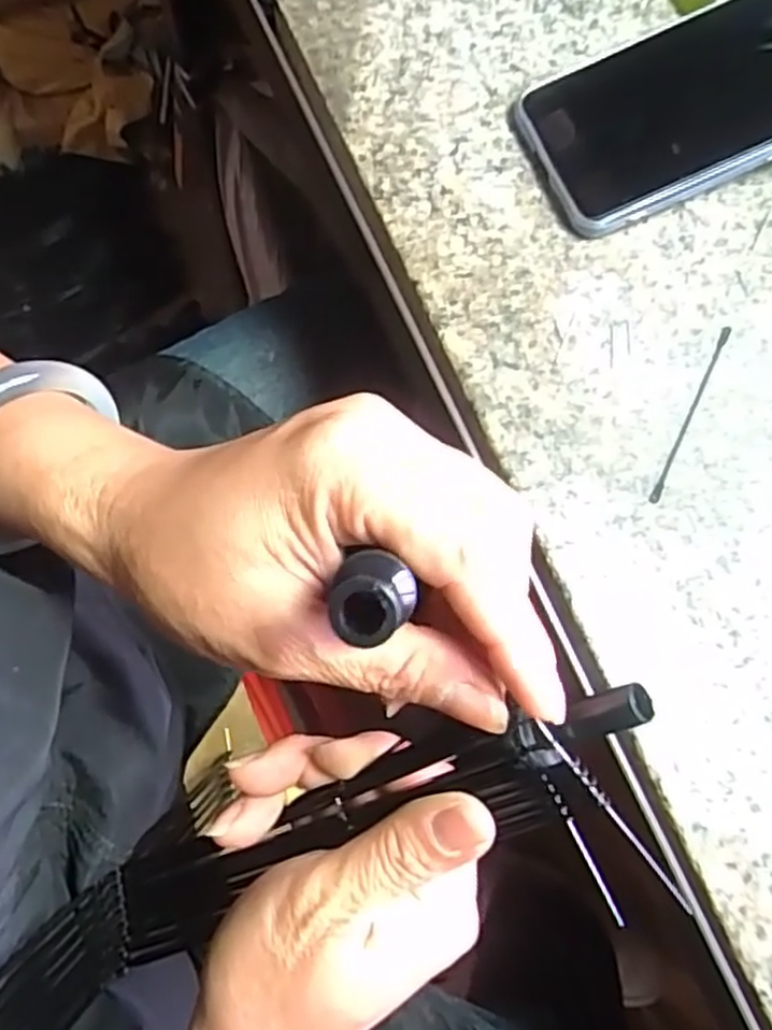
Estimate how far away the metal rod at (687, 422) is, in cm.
30.7
